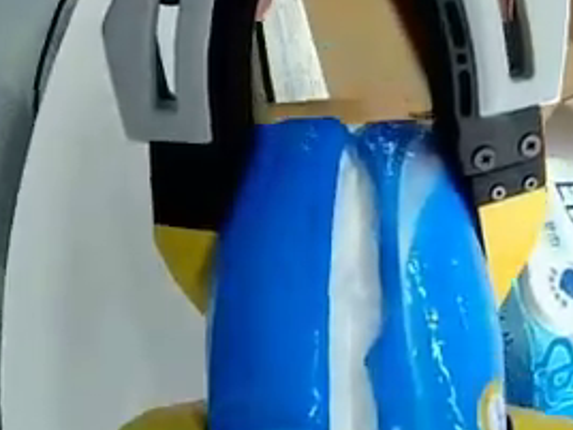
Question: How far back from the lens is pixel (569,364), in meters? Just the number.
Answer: 0.162

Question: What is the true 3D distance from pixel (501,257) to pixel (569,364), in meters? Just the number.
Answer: 0.103

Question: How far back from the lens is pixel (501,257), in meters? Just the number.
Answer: 0.108

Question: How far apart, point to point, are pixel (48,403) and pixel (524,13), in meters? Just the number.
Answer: 0.263

